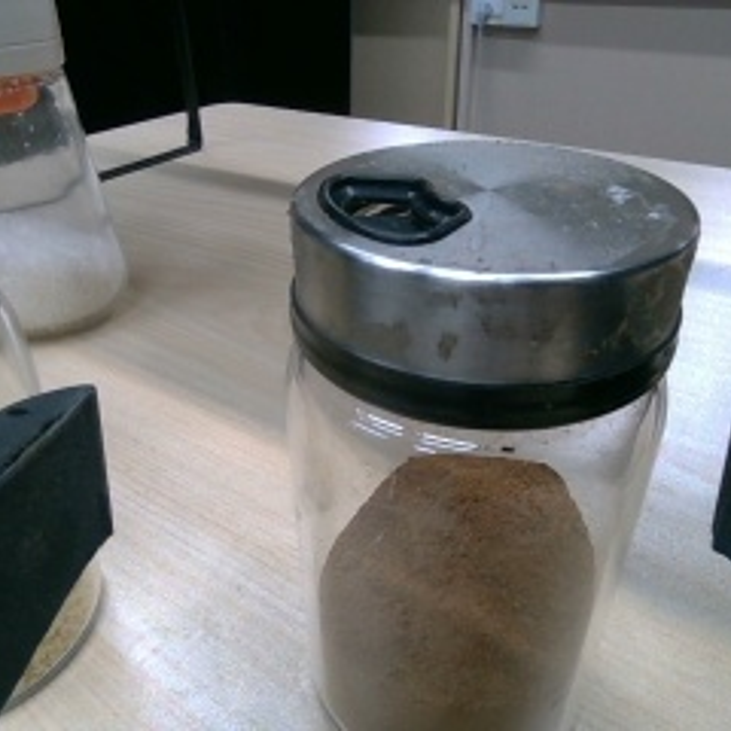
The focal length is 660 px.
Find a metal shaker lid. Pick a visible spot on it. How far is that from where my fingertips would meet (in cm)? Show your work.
Where the fingertips would meet: at (398, 404), depth ≈ 11.2 cm
Metal shaker lid: at (491, 251), depth ≈ 7.7 cm
Forward = object depth - fingertip depth = 7.7 - 11.2 = -3.5 cm
Right of the fingertips ≈ 0.8 cm
Down from the fingertips ≈ -2.0 cm
Total distance = √(forward² + right² + down²) = √((-3.5)² + 0.8² + (-2.0)²) = 4.1 cm
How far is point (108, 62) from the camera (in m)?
0.966
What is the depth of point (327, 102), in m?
1.271
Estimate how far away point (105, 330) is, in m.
0.286
